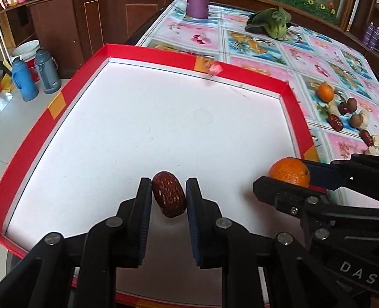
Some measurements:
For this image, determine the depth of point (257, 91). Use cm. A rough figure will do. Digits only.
26

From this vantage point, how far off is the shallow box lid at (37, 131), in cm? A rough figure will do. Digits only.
14

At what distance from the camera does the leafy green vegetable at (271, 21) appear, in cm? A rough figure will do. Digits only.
39

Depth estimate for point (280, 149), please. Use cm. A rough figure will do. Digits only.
21

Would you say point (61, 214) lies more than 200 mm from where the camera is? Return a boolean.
False

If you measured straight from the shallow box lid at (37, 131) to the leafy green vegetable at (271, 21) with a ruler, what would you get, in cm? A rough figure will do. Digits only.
52

